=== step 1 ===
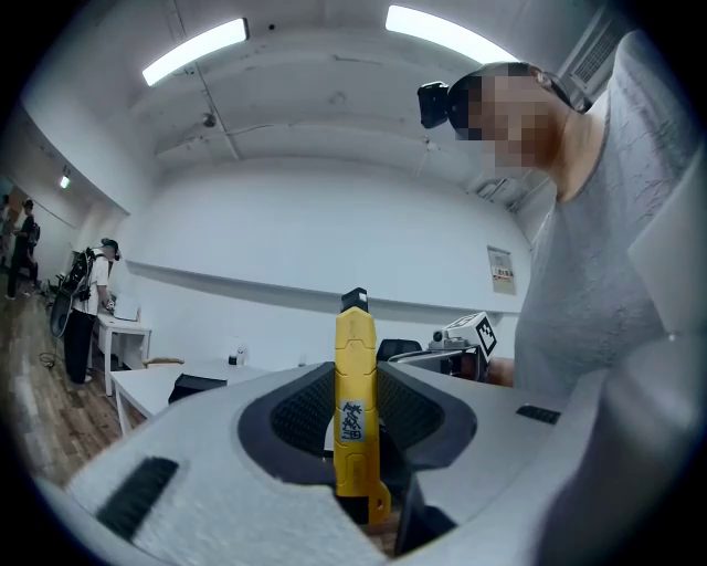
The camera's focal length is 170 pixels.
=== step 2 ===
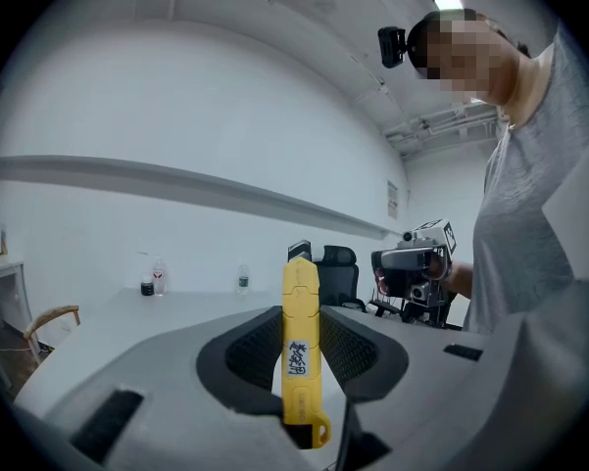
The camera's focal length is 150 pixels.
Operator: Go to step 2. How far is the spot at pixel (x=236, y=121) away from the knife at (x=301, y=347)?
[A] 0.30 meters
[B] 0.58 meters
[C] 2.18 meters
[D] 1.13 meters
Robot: [D] 1.13 meters
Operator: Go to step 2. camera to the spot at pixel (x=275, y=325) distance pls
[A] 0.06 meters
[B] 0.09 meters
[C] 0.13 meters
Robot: [B] 0.09 meters
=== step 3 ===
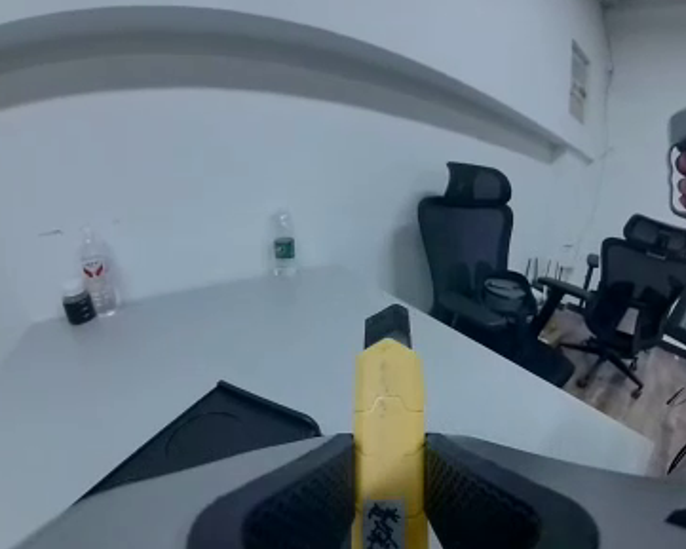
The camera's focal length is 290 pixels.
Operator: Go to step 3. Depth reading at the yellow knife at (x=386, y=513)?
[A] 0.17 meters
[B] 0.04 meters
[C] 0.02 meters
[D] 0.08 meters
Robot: [D] 0.08 meters
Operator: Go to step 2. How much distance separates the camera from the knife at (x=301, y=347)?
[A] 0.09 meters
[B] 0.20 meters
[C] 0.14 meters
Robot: [A] 0.09 meters
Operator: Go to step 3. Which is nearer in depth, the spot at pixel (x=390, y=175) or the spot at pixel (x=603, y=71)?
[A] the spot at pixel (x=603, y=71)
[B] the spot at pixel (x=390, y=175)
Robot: [B] the spot at pixel (x=390, y=175)
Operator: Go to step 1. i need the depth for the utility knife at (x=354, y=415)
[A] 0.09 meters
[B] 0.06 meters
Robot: [A] 0.09 meters
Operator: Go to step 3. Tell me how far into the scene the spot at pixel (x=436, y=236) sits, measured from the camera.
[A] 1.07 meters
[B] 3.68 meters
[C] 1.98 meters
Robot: [A] 1.07 meters
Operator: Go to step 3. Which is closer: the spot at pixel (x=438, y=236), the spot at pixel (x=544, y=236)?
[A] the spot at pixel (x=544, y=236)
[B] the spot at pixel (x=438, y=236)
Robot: [B] the spot at pixel (x=438, y=236)
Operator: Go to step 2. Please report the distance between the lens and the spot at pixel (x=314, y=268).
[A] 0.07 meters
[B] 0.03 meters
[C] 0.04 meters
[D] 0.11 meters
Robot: [D] 0.11 meters
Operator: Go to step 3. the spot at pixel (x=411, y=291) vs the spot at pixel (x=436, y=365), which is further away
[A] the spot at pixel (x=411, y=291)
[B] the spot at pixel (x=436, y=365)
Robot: [A] the spot at pixel (x=411, y=291)
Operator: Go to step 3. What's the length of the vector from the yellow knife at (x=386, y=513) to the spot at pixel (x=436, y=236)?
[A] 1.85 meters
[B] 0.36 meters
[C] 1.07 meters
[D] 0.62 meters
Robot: [C] 1.07 meters
